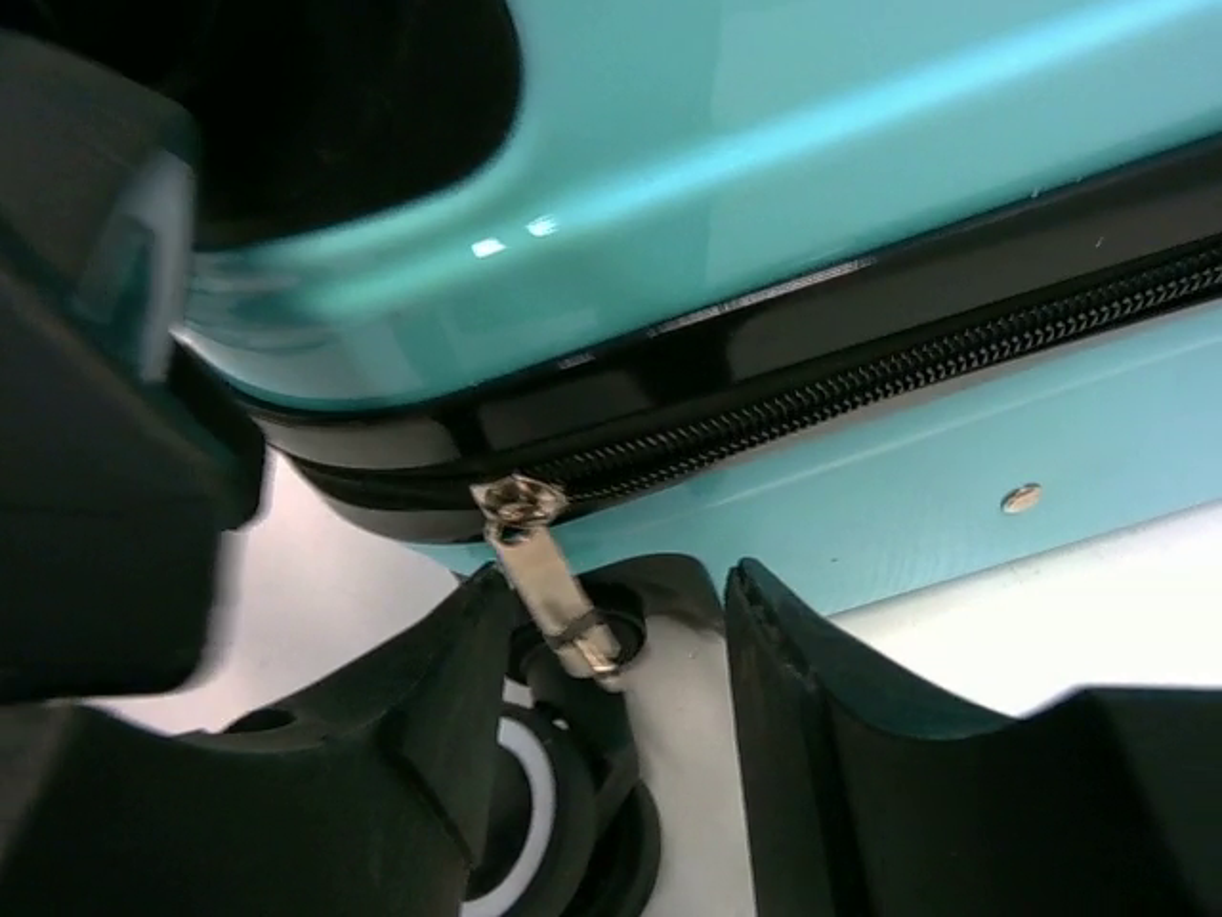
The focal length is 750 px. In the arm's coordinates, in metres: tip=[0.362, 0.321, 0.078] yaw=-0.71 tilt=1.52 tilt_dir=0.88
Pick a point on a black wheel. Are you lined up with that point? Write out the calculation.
Black wheel: at (621, 877)
Where the gripper would land if lowered vertically: (608, 587)
Gap right in the picture ≈ -0.021 m
Gap up in the picture ≈ -0.037 m
Picture right, in the arm's axes = (cos(yaw), sin(yaw)) = (cos(-0.71), sin(-0.71)) = (0.758, -0.652)
Picture up, in the arm's axes = (-sin(yaw), cos(yaw)) = (0.652, 0.758)
Move = gap right × picture right + gap up × picture up = -0.021 × (0.758, -0.652) + (-0.037) × (0.652, 0.758) = (-0.040, -0.014) m
New position = tip + move = (0.362, 0.321) + (-0.040, -0.014) = (0.322, 0.307) m
Distance to move = √((-0.040)² + (-0.014)²) = 0.042 m
Lined up (within 0.02 m)? 0.042 ≥ 0.02, so no
